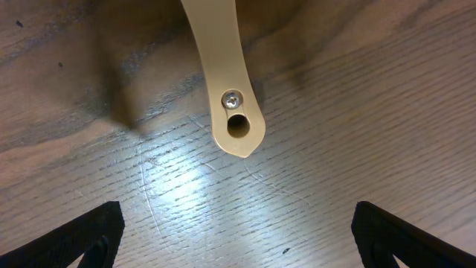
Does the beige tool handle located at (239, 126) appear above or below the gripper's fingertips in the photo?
above
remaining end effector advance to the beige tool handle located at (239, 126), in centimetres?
3.3
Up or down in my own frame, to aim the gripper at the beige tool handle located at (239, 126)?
up
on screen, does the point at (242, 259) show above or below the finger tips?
below
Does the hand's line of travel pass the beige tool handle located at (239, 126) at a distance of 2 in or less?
yes
